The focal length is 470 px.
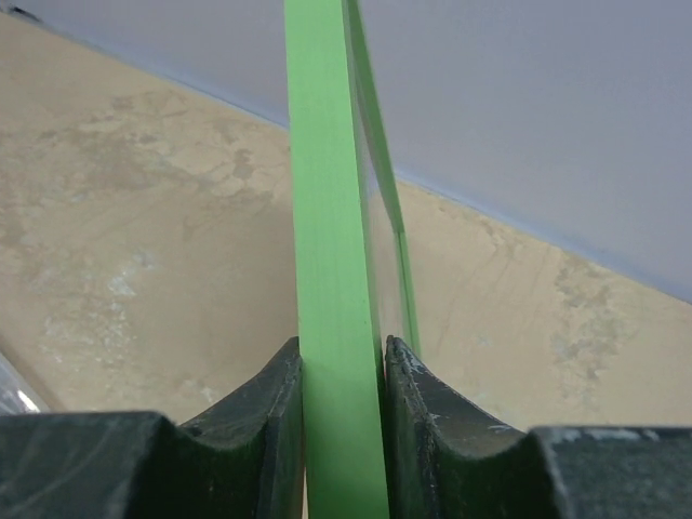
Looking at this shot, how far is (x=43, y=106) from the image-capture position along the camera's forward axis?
1.954ft

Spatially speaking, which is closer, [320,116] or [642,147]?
[320,116]

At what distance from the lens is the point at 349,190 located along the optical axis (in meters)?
0.129

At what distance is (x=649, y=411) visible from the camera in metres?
0.589

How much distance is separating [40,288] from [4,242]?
0.069m

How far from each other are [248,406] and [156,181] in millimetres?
557

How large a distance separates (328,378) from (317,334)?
0.037ft

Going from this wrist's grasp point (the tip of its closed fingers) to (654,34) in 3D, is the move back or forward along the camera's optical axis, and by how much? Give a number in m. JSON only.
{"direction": "forward", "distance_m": 0.245}

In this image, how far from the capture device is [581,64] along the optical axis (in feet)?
1.442

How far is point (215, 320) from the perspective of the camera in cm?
53.0

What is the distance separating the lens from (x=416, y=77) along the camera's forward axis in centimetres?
51.8

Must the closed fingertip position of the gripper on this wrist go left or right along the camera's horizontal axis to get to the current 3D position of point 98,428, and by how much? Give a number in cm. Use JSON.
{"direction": "left", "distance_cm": 1.9}

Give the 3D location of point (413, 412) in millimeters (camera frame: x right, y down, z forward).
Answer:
(12, 28, 86)

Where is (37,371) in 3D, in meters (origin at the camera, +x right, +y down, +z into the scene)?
(-0.313, 0.113, 0.476)

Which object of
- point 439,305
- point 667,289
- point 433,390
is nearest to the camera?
point 433,390

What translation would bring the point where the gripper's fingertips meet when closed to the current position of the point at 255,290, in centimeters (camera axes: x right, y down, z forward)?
(-10.7, 0.8, 40.6)

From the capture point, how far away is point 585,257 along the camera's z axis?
66.6 centimetres

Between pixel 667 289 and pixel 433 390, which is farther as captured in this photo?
pixel 667 289

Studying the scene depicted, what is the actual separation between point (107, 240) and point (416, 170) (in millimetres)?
400

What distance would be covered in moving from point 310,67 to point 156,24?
55.5 centimetres

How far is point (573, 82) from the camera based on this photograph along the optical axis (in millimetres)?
458

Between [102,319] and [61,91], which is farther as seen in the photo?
[61,91]

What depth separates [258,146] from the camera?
63.3 cm

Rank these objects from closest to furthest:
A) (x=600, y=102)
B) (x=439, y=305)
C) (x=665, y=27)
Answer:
(x=665, y=27), (x=600, y=102), (x=439, y=305)

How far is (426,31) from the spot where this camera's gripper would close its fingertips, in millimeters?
418

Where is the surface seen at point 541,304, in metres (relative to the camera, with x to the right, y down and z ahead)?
(0.262, 0.060, 0.621)

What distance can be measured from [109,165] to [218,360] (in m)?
0.280
